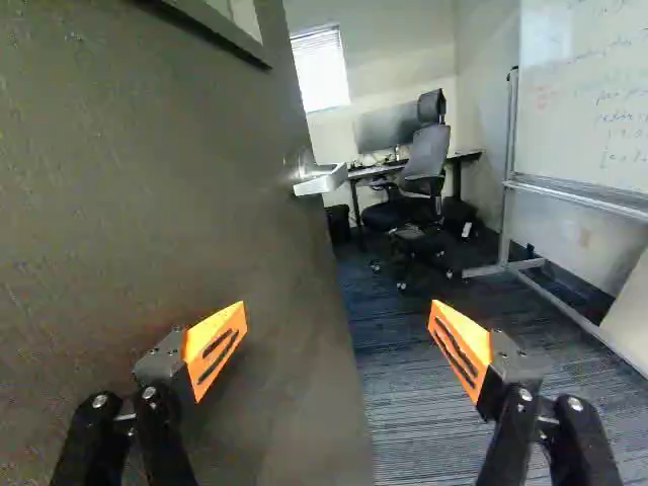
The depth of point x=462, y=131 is 241 cm.
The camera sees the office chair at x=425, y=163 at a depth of 172 cm.
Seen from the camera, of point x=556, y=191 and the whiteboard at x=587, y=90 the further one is point x=556, y=191.
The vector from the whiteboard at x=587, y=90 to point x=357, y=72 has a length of 204 cm.
